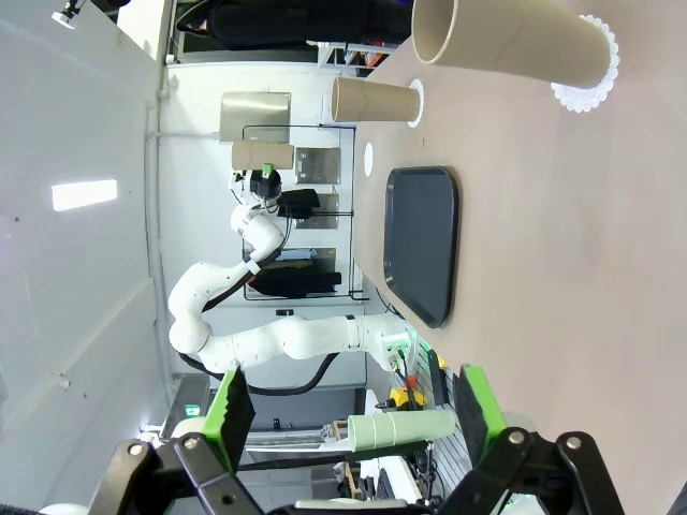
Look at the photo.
estimated depth of pixel [228, 32]: 2.0 m
pixel [202, 88] distance from lens: 3.9 m
Euclidean distance pixel [218, 219] to pixel [85, 440]: 2.8 m
